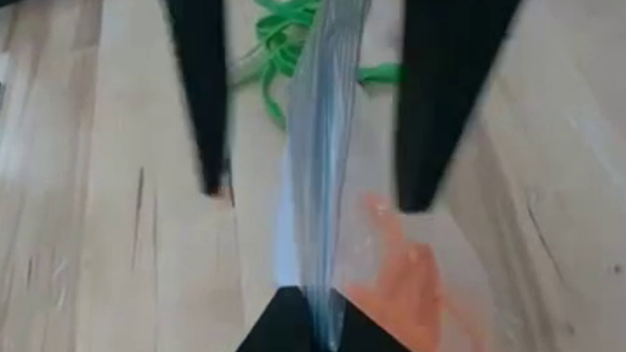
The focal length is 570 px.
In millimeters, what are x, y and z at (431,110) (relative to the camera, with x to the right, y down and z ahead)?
(21, -11, 104)

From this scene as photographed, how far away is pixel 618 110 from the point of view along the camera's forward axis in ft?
0.876

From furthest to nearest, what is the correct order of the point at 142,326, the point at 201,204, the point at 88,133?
the point at 88,133, the point at 201,204, the point at 142,326

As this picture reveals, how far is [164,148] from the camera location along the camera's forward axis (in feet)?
1.048

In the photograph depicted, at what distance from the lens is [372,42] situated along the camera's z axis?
32.4 cm

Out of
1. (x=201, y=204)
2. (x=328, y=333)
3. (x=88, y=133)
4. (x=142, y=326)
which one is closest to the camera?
(x=328, y=333)

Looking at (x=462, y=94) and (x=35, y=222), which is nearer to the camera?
(x=462, y=94)

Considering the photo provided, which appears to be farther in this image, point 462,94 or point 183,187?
point 183,187

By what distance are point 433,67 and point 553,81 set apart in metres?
0.201

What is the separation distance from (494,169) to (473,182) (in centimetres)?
1.1

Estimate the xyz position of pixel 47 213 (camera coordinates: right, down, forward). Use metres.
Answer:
(-0.153, 0.021, 0.315)

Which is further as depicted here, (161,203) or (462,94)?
(161,203)

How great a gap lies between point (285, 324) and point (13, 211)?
0.964 feet

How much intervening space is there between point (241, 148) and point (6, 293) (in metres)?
0.150

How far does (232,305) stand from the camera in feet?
0.847

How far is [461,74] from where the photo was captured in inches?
4.04

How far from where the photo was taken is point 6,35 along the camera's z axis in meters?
0.420

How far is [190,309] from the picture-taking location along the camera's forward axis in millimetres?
262

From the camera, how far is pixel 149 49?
0.369 m

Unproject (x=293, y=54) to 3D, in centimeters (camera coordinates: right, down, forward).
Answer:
(-1.2, -6.8, 32.9)

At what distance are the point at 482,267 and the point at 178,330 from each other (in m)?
0.138

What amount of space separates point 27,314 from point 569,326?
0.255 metres

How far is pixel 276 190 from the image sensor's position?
0.287 meters
